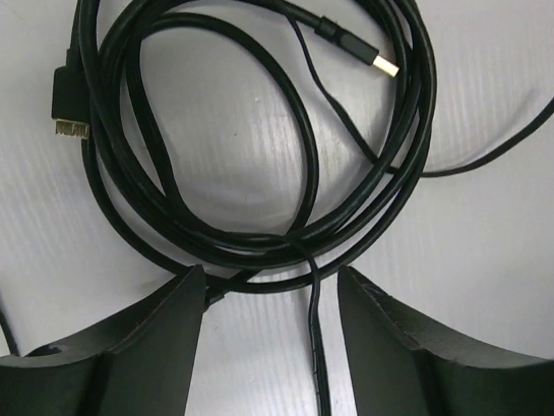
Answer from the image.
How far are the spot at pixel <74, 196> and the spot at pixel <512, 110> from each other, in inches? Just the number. 8.3
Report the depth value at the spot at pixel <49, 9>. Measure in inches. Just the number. 6.3
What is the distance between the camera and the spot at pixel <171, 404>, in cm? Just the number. 10.2
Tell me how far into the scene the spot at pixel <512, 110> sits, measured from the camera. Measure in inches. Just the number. 7.8
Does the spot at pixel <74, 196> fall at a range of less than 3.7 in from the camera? no
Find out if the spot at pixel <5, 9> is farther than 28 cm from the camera no
